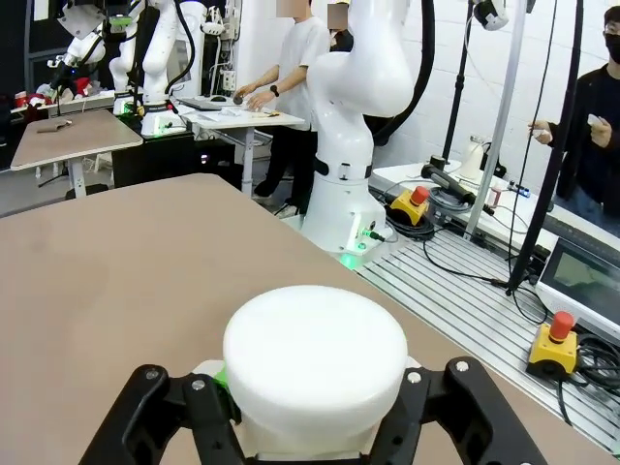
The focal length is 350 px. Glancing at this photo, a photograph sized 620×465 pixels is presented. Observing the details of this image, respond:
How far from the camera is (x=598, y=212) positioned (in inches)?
39.55

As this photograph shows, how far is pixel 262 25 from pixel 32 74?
104.58 inches

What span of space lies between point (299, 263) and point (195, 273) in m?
0.131

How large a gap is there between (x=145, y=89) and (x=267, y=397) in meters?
1.652

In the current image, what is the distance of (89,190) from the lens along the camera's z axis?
5.346 feet

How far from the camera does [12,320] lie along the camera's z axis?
0.278 m

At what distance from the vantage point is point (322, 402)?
78 mm

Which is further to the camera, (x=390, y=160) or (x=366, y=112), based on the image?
(x=390, y=160)

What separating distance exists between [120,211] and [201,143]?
6.983 ft

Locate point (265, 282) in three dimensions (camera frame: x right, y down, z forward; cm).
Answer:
(-4.8, 5.0, 40.1)

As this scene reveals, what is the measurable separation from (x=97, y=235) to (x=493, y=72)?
7.603ft

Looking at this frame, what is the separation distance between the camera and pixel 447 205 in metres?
0.892

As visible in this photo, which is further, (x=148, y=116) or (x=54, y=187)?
(x=54, y=187)

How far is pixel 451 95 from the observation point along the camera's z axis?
2143mm

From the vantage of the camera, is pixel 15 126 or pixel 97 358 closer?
pixel 97 358

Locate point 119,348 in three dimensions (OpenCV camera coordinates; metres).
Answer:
(-0.175, 0.102, 0.284)

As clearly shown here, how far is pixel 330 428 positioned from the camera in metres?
0.079

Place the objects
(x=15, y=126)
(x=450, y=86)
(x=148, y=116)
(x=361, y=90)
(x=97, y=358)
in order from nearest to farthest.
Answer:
1. (x=97, y=358)
2. (x=361, y=90)
3. (x=148, y=116)
4. (x=450, y=86)
5. (x=15, y=126)

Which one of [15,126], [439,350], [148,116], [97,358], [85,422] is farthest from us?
[15,126]

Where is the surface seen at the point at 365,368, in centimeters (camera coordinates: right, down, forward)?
(1.5, 3.4, 8.7)

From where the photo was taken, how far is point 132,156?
1599 millimetres

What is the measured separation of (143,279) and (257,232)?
18.1 cm

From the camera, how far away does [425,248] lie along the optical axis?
79.1 cm
